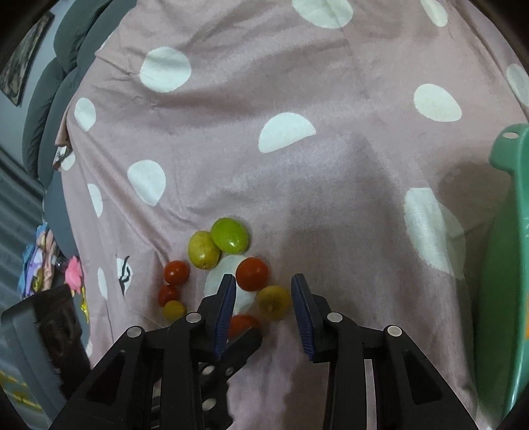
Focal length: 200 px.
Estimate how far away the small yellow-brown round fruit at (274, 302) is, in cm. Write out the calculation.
Actual span ≈ 2.7 cm
Endpoints: (270, 285), (279, 321)
Span in the image = √((279 - 270)² + (321 - 285)²) = 37 px
Depth = focal length × actual span / span in the image = 200 × 2.7 / 37 = 14.6 cm
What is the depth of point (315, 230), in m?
0.162
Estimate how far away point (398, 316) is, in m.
0.094
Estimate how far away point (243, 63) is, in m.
0.168
